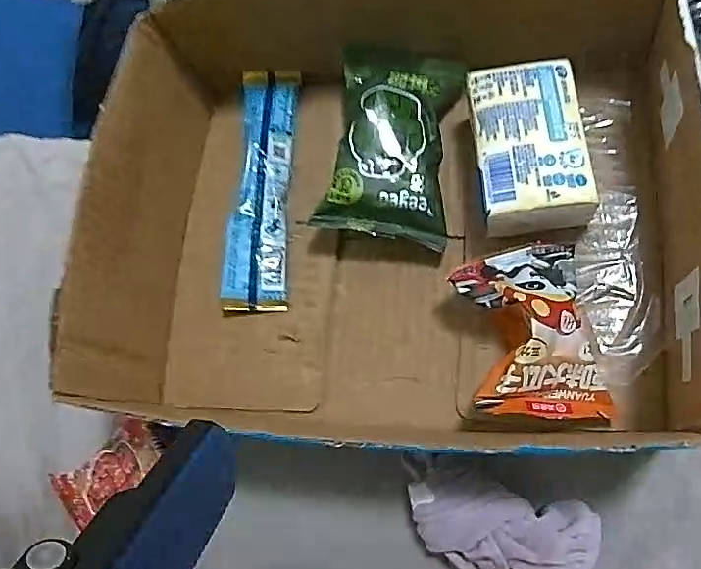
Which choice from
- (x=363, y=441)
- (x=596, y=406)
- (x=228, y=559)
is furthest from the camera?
(x=228, y=559)

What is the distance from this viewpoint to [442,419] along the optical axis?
1.095 feet

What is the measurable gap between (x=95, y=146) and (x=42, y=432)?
0.758 feet

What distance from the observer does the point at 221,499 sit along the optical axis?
0.354 feet

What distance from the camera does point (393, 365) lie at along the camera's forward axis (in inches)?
13.82

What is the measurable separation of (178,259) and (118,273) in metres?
0.062

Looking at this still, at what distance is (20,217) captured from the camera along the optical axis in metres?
0.488

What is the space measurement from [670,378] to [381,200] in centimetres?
18.9

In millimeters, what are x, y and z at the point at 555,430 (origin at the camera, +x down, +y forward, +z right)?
(78, 299, 105)

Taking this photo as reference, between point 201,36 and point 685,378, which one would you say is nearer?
point 685,378

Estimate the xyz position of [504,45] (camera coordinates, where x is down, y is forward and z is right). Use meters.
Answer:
(-0.150, 0.349, 0.092)

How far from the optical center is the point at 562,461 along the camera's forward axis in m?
0.307

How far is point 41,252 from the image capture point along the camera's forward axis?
1.535ft

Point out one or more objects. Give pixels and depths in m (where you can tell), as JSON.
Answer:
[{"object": "brown cardboard box", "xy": [379, 427]}, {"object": "crumpled lilac cloth", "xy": [507, 535], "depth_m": 0.283}]

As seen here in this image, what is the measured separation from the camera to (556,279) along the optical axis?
12.56 inches

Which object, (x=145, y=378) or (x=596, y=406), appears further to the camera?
(x=145, y=378)

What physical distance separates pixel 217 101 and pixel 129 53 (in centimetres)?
10.1

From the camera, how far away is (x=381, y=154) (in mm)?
344
